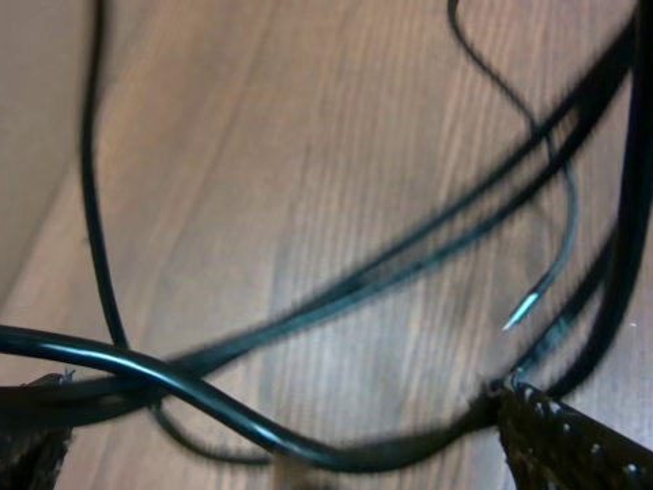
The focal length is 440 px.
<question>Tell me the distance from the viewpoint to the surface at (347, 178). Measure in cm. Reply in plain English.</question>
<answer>The camera sees the surface at (347, 178) at a depth of 39.2 centimeters.</answer>
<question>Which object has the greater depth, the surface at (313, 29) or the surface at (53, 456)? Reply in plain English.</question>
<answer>Of the surface at (313, 29) and the surface at (53, 456), the one sitting further away is the surface at (313, 29).</answer>
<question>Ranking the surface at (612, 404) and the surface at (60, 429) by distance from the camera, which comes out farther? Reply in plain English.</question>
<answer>As for the surface at (612, 404) and the surface at (60, 429), the farther away is the surface at (612, 404).</answer>
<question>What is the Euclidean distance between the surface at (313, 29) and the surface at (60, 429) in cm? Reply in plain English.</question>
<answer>The estimated distance from the surface at (60, 429) to the surface at (313, 29) is 46.6 centimeters.</answer>
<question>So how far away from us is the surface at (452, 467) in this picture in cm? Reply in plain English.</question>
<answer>The distance from the camera to the surface at (452, 467) is 29.6 centimeters.</answer>
